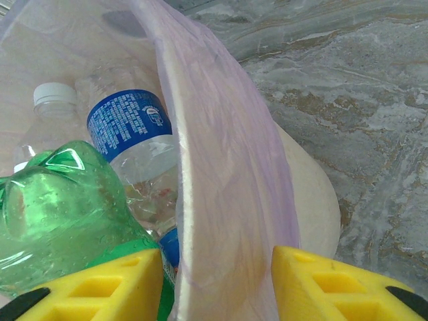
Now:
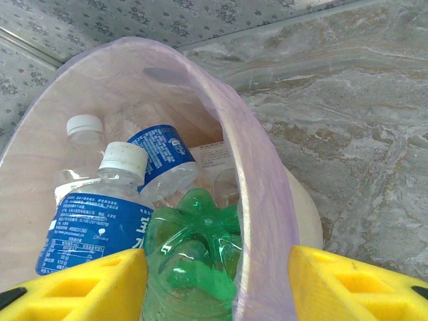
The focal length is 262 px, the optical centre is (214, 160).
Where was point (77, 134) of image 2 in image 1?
[44, 105]
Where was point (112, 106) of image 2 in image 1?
[79, 71]
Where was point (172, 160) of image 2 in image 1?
[144, 131]
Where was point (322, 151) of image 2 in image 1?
[341, 122]
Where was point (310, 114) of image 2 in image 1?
[328, 78]
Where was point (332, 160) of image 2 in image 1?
[354, 132]
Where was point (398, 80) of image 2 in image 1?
out of view
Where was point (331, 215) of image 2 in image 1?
[351, 197]
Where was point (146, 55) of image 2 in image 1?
out of view
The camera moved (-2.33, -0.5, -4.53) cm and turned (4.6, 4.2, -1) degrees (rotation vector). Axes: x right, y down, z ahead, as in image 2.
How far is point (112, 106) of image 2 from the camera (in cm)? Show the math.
Same point in image 1: (79, 71)
Lens distortion: small
Corrected for the turn = (79, 71) rotated by (-4.6, -4.2, 1) degrees = (59, 88)
Disparity in x = 59 - 112 = -53 px
Pixels from centre = 59 - 214 = -155 px
Depth = (focal length · move right - pixels from centre · move ahead) / disparity = (262 · (-2.33) - (-155) · (-4.53)) / (-53) = (-610.46 - 702.15) / (-53) = -1312.61 / (-53) = 24.8 cm
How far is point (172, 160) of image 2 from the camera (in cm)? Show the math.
Same point in image 1: (144, 131)
Lens distortion: small
Corrected for the turn = (144, 131) rotated by (-4.6, -4.2, 1) degrees = (124, 150)
Disparity in x = 124 - 172 = -48 px
Pixels from centre = 124 - 214 = -90 px
Depth = (focal length · move right - pixels from centre · move ahead) / disparity = (262 · (-2.33) - (-90) · (-4.53)) / (-48) = (-610.46 - 407.7) / (-48) = -1018.16 / (-48) = 21.2 cm
